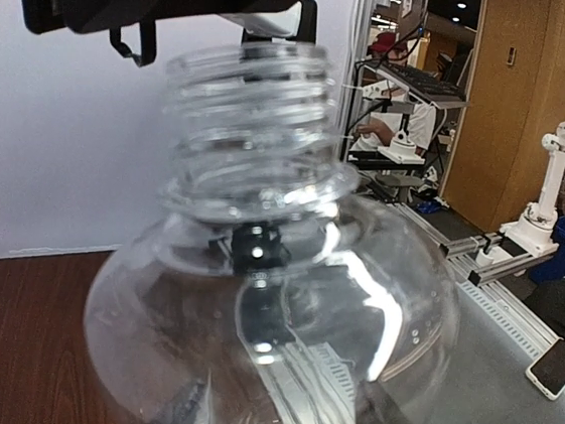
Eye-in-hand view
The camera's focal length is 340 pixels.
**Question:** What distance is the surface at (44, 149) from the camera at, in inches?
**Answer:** About 21.1 inches.

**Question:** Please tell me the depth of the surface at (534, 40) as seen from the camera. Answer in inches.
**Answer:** I'd estimate 69.3 inches.

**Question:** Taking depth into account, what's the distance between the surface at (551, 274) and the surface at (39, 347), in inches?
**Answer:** They're about 106.5 inches apart.

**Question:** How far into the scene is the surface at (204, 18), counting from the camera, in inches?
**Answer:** The surface at (204, 18) sits about 21.2 inches away.

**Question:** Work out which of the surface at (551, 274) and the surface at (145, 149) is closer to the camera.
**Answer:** That's the surface at (145, 149).

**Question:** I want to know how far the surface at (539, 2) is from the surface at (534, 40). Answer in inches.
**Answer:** It's about 11.9 inches.

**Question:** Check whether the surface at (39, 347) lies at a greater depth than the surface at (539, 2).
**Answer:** no

